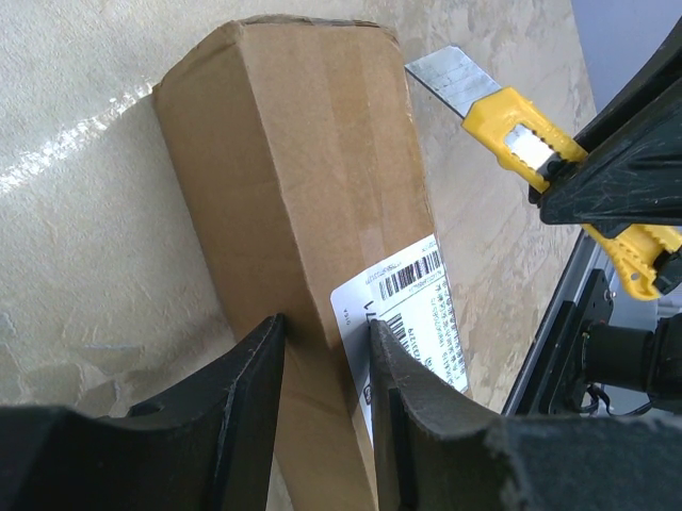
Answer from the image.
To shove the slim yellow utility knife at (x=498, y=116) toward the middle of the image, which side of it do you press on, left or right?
right
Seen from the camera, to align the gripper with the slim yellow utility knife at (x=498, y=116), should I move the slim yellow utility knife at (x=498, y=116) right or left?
left
